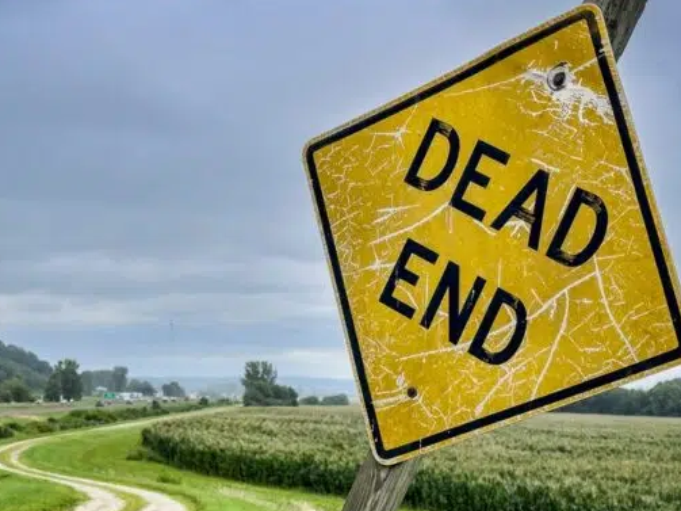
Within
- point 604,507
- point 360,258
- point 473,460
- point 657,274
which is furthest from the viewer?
point 473,460

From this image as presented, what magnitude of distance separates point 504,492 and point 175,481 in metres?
18.7

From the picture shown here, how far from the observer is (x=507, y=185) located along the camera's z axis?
2.40m

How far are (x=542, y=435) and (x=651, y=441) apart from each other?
5.68 metres

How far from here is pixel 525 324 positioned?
7.52 feet

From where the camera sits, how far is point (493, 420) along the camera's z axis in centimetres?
228

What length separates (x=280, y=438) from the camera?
4721cm

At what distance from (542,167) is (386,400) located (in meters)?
0.90

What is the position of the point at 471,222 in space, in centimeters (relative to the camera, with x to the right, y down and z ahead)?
(42, -10, 242)

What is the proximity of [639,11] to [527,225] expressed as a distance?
31.0 inches

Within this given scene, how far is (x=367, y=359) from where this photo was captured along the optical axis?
253 centimetres

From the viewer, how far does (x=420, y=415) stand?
7.80 ft

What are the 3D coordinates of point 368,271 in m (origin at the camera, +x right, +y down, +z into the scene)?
(0.10, 0.06, 2.58)

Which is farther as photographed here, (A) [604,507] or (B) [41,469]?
(B) [41,469]

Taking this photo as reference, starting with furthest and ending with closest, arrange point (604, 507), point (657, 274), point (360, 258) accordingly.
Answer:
point (604, 507)
point (360, 258)
point (657, 274)

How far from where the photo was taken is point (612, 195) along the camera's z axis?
2277 mm

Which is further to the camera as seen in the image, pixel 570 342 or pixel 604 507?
pixel 604 507

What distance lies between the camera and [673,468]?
30873 mm

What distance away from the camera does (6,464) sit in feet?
124

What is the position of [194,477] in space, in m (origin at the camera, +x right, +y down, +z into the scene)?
(-8.95, 13.62, 43.32)

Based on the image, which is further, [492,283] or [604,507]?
[604,507]

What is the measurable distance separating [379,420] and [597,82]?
4.14ft

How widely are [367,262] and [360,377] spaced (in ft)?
1.33
